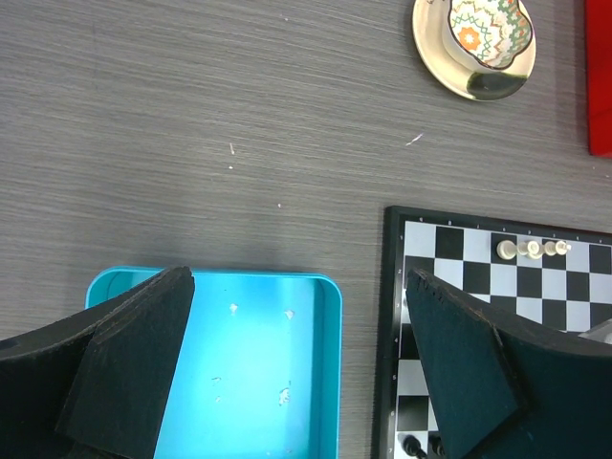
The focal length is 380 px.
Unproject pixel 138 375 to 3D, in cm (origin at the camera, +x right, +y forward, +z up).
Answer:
(-4.5, 10.0, -3.9)

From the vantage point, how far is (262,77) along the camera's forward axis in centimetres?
35.5

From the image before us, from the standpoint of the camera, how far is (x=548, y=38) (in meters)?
0.444

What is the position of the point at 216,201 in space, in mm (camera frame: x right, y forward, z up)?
(-80, 333, 27)

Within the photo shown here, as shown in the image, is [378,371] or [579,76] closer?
[378,371]

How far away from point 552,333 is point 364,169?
0.980ft

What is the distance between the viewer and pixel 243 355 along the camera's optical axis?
0.324m

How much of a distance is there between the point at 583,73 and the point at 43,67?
1.893ft

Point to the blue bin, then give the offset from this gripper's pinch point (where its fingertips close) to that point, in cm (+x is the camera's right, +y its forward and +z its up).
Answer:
(249, 373), offset (-4.7, 17.4, -10.4)

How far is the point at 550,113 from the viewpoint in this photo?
43.3 cm

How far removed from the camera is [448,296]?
0.108 metres

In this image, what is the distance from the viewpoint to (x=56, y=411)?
0.067 m

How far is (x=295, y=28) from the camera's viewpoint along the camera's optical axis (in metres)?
0.368

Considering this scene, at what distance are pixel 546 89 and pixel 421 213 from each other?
0.781 feet

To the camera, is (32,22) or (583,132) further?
(583,132)

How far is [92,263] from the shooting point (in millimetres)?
305

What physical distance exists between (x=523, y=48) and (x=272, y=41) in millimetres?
255

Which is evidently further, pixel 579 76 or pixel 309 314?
pixel 579 76
